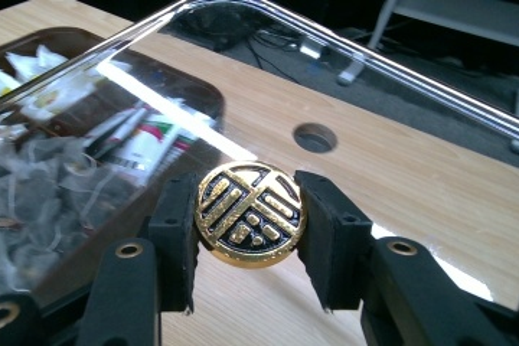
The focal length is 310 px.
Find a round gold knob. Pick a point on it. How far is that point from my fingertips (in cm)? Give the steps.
Where the fingertips would meet: at (243, 191), depth ~ 11.2 cm
Round gold knob: at (250, 205), depth ~ 9.2 cm
Ahead = object depth - fingertip depth = 9.2 - 11.2 = -2.0 cm
Right of the fingertips ~ 0.0 cm
Down from the fingertips ~ 0.3 cm
Total distance = sqrt(ahead**2 + right**2 + down**2) = sqrt((-2.0)**2 + 0.0**2 + 0.3**2) = 2.0 cm
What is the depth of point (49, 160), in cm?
23.8
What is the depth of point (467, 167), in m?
0.333
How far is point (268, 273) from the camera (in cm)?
24.8
